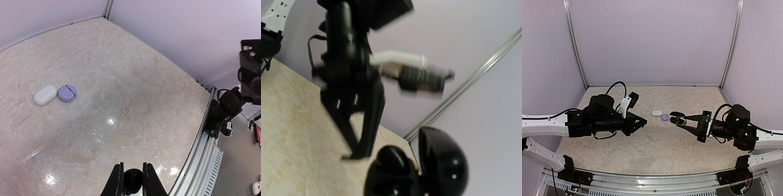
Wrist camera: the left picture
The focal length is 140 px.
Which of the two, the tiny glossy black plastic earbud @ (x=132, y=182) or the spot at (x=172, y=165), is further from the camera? the spot at (x=172, y=165)
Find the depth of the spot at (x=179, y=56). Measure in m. 0.683 m
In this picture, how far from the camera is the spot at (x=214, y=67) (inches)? 23.5 in
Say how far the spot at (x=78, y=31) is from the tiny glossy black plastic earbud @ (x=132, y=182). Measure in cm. 64.1 cm
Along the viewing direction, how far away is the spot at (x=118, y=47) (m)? 0.573 m
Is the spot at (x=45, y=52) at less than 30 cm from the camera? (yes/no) no
